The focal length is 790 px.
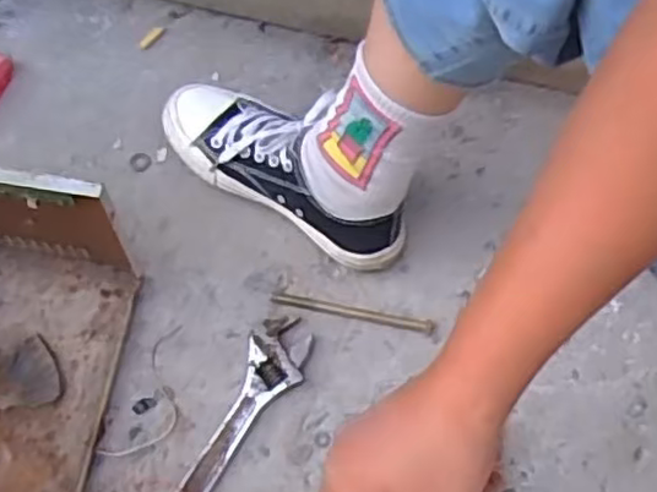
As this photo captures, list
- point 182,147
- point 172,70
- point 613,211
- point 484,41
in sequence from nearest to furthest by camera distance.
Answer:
point 613,211, point 484,41, point 182,147, point 172,70

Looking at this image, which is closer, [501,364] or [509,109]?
[501,364]

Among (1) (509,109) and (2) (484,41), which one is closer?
(2) (484,41)

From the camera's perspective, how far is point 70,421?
2.149 ft

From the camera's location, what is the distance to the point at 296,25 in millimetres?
811

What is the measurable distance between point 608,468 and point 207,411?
33.4cm

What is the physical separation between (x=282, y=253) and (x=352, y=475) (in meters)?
0.37

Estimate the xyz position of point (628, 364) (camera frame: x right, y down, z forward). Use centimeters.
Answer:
(25.7, 10.2, 69.9)

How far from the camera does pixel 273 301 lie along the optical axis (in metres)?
0.71

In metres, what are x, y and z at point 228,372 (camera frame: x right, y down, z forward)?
(-0.087, 0.110, 0.686)

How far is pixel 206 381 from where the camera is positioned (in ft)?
2.24

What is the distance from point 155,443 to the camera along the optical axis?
653 mm

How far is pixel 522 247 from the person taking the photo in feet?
1.17

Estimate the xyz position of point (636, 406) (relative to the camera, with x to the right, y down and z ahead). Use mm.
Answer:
(260, 136, 686)

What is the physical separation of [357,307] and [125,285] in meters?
0.21

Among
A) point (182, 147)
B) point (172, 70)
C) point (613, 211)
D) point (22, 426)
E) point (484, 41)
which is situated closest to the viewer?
point (613, 211)

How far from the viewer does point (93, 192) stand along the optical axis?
0.56 metres

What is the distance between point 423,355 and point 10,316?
1.188ft

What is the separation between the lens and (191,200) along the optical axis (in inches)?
29.58

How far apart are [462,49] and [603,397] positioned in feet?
1.15

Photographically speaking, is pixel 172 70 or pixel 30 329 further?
pixel 172 70

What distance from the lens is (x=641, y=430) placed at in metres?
0.68

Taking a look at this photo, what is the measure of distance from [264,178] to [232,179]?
0.119 feet
